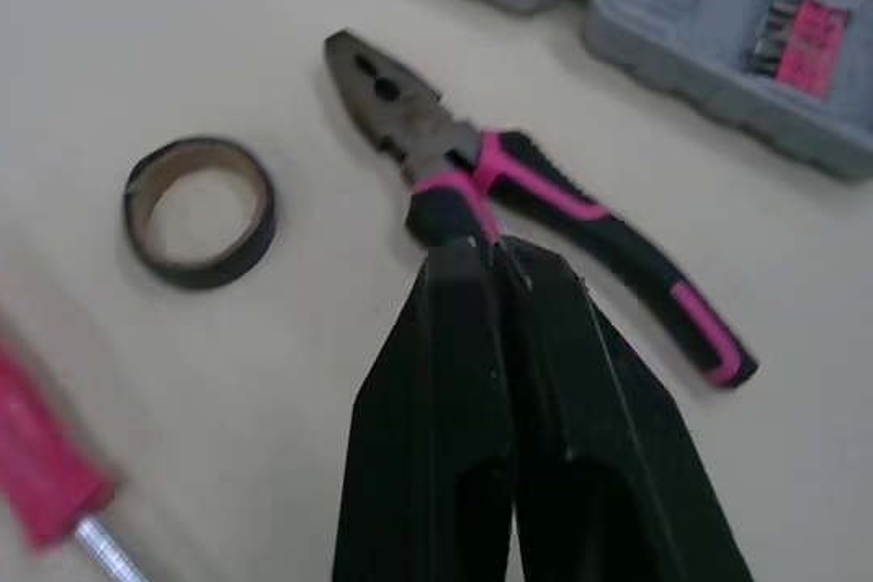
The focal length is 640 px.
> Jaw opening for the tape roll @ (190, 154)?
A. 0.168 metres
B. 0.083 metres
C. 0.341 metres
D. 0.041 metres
D. 0.041 metres
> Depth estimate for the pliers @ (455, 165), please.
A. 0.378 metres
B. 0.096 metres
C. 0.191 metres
C. 0.191 metres
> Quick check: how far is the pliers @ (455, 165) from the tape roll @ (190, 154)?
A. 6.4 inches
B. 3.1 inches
B. 3.1 inches
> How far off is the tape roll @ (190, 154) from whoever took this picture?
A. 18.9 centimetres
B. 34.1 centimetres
A. 18.9 centimetres
